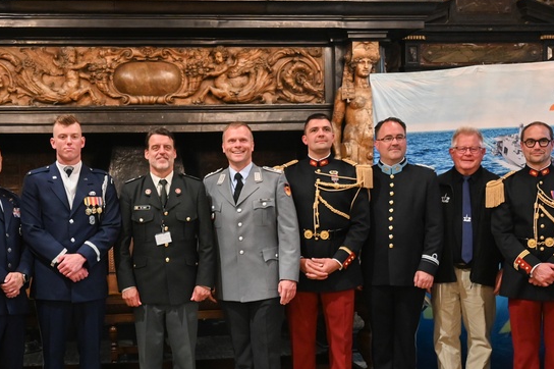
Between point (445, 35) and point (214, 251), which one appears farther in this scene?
point (445, 35)

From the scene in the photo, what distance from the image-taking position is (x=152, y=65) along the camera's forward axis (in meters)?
6.56

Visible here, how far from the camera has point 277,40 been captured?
673 cm

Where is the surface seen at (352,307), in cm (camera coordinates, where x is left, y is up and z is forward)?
(-41, -66, 437)

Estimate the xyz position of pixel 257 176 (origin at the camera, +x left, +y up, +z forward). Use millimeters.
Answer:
(105, 39, 4254)

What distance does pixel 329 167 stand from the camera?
4.37 metres

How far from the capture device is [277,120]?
6711 millimetres

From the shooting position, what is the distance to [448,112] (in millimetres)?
5434

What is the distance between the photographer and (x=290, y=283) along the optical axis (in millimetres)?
4153

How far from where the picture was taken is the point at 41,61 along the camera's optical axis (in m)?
6.42

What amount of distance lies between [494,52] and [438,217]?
3428mm

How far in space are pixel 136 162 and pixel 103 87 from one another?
0.72 meters

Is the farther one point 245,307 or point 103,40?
point 103,40

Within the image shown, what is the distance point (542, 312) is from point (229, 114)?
3131 mm

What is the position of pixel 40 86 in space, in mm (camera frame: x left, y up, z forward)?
(1880, 780, 6405)

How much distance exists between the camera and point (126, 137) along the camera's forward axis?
268 inches

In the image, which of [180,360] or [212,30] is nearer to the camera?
[180,360]

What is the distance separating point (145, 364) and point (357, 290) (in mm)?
1354

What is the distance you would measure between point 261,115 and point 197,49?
75cm

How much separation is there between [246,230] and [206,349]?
1.31 metres

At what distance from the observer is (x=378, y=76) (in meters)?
5.75
